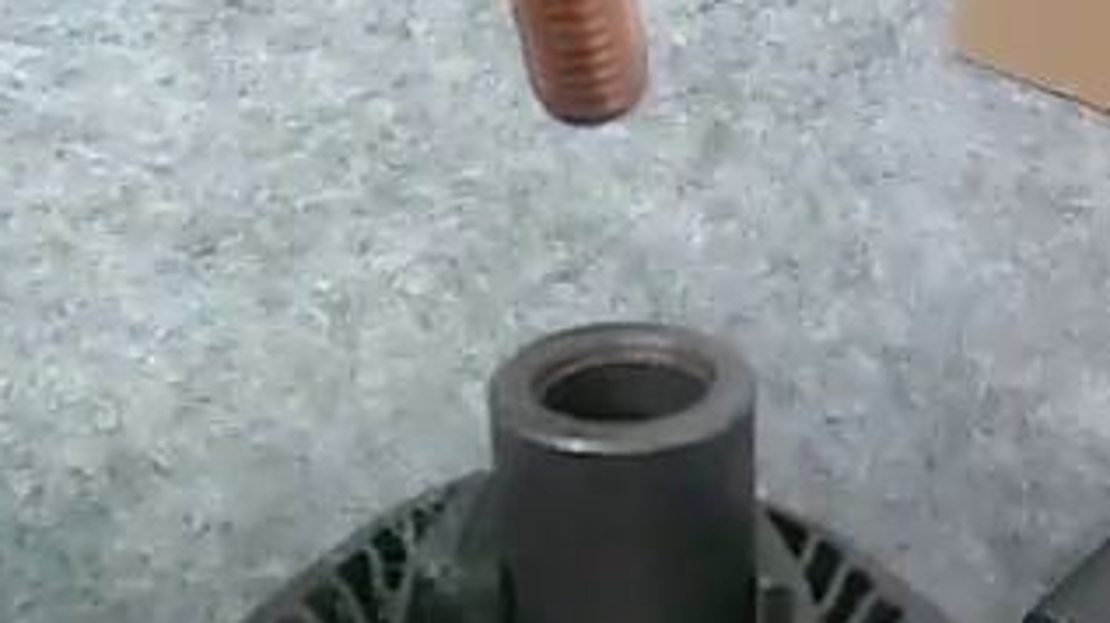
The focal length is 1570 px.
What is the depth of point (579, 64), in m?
0.131
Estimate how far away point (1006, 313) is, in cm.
29.6
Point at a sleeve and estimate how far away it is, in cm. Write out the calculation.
Position in the image: (621, 589)
Edges: (509, 586), (754, 586)
Size in the image = 754 - 509 = 245 px
Physical size ≈ 1.8 cm
Distance = focal length × physical size / size in the image = 1570 × 1.8 / 245 = 11.5 cm
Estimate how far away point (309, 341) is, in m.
0.286
